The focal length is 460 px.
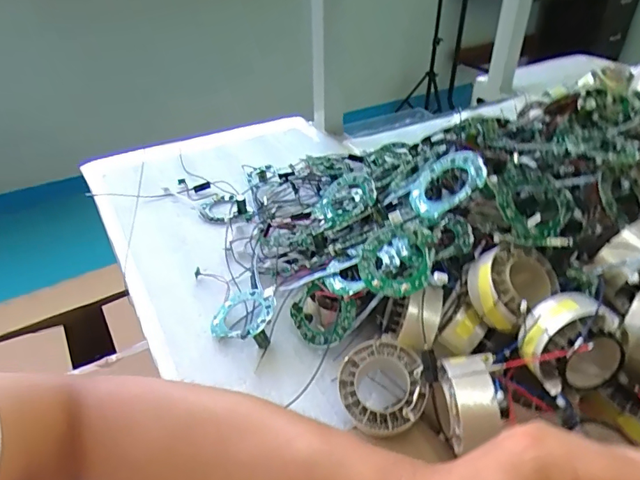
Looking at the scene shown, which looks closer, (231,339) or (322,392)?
(322,392)

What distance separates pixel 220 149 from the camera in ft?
2.535

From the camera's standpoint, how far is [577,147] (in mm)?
401

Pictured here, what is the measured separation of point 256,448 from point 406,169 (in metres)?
0.333

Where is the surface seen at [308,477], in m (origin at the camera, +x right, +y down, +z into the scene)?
(-0.007, 0.132, 0.253)

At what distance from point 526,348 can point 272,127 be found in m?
0.643

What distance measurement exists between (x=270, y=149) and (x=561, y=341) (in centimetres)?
61.4

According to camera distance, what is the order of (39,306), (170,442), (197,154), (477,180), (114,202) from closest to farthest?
(170,442), (477,180), (114,202), (197,154), (39,306)

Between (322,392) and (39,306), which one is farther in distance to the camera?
(39,306)

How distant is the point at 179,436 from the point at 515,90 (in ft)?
3.303

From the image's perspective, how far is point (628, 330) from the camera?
1.067ft

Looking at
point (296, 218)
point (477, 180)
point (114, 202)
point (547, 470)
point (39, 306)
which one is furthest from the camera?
point (39, 306)

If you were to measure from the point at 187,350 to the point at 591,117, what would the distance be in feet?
1.465

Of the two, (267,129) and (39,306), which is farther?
(39,306)

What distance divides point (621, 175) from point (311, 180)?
357mm

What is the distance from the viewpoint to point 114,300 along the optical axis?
1.259m

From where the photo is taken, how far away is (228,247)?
54.9 cm

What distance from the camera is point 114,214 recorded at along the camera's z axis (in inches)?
24.89

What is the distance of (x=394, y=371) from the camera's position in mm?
389

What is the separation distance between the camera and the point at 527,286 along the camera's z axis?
36.2 centimetres

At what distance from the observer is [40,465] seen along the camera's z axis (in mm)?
300

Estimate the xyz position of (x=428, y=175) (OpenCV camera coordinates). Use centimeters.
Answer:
(9.6, -5.7, 40.4)

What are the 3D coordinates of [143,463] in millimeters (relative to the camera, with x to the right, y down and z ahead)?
(-116, 147, 301)
